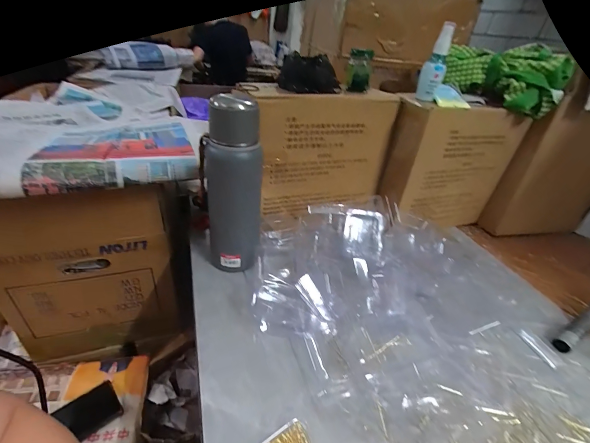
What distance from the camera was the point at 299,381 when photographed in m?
0.369

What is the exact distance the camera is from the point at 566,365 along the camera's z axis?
42.6cm

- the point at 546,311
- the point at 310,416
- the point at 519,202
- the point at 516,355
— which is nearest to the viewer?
the point at 310,416

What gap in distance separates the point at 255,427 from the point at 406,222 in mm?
433

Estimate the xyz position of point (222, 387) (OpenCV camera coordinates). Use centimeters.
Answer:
(-8.6, 19.6, 35.4)

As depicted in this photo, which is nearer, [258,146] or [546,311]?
[258,146]

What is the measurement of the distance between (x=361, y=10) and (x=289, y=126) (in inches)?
13.91

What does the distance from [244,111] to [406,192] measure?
1.191 ft

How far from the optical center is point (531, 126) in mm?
613

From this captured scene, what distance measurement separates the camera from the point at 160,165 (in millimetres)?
465

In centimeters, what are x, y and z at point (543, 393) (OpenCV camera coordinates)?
(32.1, 22.2, 38.8)

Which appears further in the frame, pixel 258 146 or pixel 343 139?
pixel 343 139

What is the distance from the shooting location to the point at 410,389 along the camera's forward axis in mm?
366

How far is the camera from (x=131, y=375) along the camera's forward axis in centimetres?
61.5

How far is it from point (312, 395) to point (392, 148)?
1.483 ft

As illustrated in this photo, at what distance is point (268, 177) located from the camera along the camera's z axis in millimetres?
528

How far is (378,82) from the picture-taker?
2.391 ft

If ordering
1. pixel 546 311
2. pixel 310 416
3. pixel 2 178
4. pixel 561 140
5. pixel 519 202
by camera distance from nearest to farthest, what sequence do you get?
pixel 310 416 → pixel 2 178 → pixel 546 311 → pixel 561 140 → pixel 519 202

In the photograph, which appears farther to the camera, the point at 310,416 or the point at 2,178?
the point at 2,178

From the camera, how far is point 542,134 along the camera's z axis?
60.5 cm

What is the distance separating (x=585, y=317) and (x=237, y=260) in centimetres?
55.7

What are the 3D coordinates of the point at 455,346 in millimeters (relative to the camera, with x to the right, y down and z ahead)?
(222, 173, 414)
